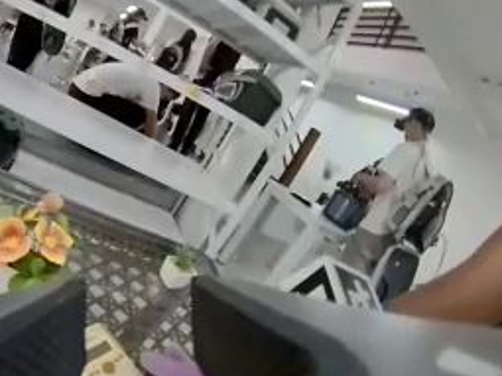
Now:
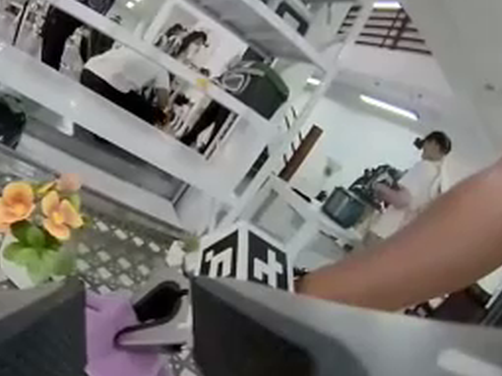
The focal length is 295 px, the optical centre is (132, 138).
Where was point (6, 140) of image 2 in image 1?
[2, 158]
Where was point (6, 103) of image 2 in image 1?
[1, 121]
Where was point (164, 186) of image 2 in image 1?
[163, 197]
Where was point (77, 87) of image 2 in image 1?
[71, 102]
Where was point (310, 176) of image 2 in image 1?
[309, 179]
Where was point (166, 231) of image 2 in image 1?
[163, 244]
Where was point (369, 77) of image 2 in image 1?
[363, 77]
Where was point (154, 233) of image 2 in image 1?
[150, 247]
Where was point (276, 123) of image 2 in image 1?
[273, 127]
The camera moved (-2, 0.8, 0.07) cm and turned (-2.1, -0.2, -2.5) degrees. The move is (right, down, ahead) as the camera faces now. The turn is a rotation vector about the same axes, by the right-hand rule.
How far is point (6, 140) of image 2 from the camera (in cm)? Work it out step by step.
Same point in image 1: (2, 158)
Lens distortion: too large to triangulate
Estimated depth ≈ 144.9 cm
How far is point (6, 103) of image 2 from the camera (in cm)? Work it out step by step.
Same point in image 1: (1, 121)
Lens distortion: too large to triangulate
Estimated depth ≈ 148.8 cm
